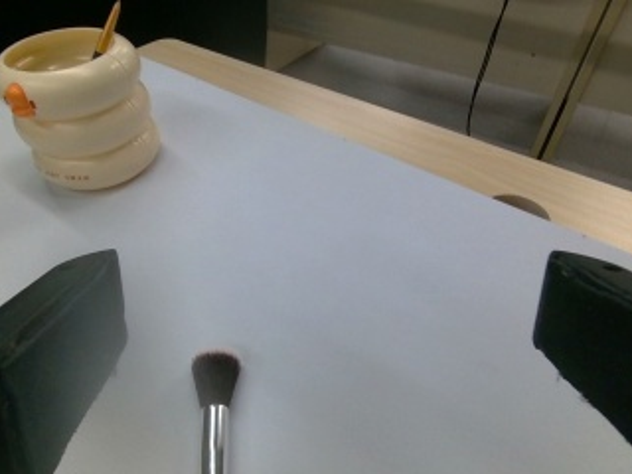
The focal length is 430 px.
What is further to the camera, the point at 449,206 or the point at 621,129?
the point at 621,129

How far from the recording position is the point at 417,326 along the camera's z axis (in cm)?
25.3

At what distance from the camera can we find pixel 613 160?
4.597 feet

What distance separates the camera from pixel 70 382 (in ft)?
0.222

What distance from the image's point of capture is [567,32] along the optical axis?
118.7 centimetres

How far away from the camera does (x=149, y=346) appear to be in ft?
0.791

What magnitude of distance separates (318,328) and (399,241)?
90 millimetres

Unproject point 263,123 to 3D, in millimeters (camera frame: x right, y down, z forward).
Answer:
(-51, -109, 409)

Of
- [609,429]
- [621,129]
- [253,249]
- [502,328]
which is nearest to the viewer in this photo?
[609,429]

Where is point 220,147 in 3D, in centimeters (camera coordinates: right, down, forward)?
(-8.6, -8.1, 38.1)

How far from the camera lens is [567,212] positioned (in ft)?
1.159

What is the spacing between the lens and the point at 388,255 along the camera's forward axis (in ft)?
0.956

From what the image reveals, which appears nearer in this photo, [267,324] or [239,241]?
[267,324]

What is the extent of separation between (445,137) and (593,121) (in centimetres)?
121.2

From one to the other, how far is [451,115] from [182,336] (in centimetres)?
156.4

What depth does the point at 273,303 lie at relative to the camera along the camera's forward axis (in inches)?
10.37

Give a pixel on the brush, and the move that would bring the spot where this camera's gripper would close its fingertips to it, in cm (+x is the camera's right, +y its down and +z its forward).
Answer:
(212, 405), offset (-5.2, 7.6, 9.3)

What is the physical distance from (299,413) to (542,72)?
54.07 inches
